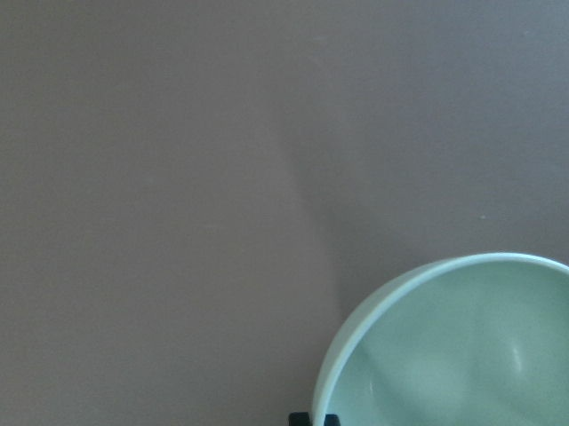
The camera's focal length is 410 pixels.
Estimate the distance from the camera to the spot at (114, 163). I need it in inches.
7.6
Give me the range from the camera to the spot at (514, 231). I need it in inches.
8.3
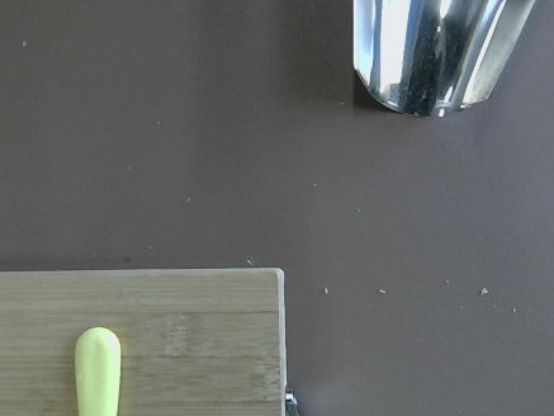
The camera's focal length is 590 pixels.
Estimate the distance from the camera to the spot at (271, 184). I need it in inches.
12.3
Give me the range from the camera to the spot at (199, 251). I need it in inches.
12.4
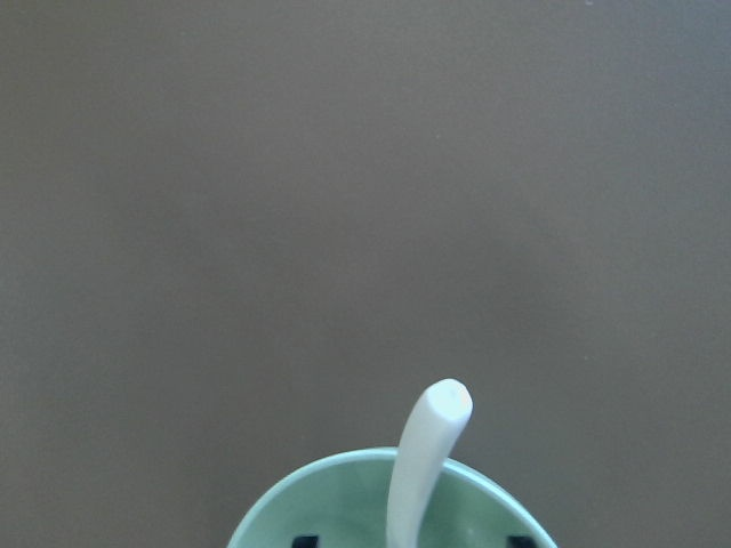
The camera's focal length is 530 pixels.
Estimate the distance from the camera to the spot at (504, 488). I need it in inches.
8.8
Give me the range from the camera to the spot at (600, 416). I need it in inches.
8.5
